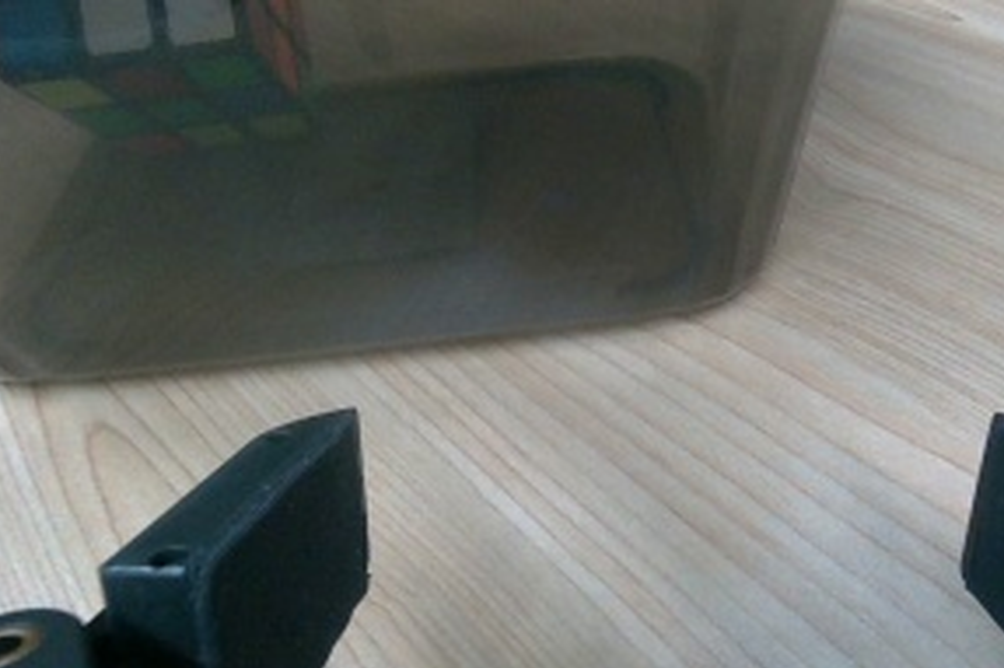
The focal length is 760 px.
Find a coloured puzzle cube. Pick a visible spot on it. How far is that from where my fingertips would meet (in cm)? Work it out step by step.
Where the fingertips would meet: pixel (650, 463), depth ≈ 11.2 cm
Coloured puzzle cube: pixel (176, 75), depth ≈ 11.4 cm
Ahead = object depth − fingertip depth = 11.4 − 11.2 = 0.2 cm
Right of the fingertips ≈ -7.1 cm
Down from the fingertips ≈ -5.9 cm
Straight-line distance = √(ahead² + right² + down²) = √(0.2² + (-7.1)² + (-5.9)²) = 9.2 cm
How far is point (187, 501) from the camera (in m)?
0.072
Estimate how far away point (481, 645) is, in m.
0.134
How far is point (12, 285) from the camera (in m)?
0.146
